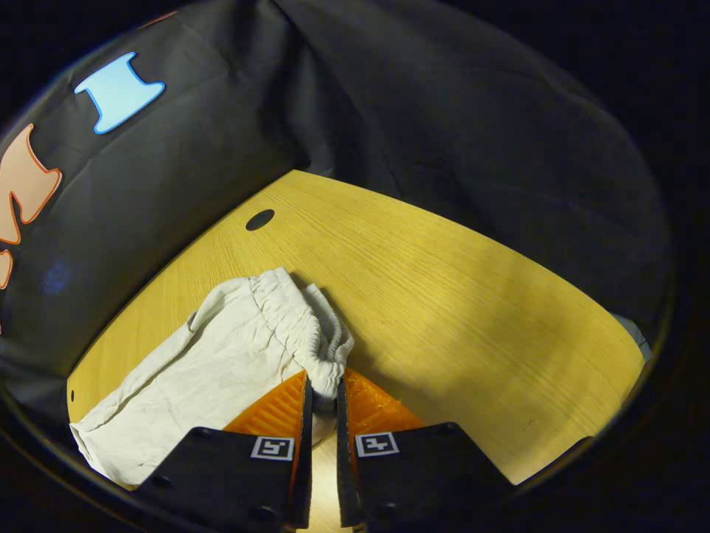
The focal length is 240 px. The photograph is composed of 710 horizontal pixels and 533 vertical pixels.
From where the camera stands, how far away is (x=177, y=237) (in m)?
0.398

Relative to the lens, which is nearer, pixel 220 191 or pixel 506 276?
pixel 506 276

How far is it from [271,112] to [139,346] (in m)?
0.560

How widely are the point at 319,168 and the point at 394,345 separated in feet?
1.613

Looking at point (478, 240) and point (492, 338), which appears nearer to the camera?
point (492, 338)

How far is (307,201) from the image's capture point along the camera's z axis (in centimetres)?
34.4

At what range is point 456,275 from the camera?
17.9 centimetres

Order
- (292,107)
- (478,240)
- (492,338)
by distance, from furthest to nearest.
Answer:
(292,107) > (478,240) > (492,338)

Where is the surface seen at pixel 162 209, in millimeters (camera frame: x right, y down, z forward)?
(-374, -134, 341)

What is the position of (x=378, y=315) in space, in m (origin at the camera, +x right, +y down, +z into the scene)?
(0.018, 0.042, 0.174)

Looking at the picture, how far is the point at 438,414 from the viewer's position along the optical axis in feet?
0.356

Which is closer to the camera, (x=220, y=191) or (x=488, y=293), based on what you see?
(x=488, y=293)

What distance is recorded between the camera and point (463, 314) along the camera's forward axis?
15.4 cm

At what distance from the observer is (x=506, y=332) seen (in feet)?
0.431

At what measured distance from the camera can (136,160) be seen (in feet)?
0.818

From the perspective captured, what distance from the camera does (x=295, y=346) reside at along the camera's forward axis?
14.4 centimetres

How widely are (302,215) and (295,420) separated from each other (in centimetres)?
29.1

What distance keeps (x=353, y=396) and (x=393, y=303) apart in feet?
0.309

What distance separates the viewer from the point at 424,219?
236 millimetres

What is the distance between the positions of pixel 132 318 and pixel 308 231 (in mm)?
403

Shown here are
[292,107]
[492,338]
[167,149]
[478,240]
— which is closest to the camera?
[492,338]

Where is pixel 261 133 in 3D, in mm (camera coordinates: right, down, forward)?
(-183, -321, 396)

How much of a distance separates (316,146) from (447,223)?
1.335 ft
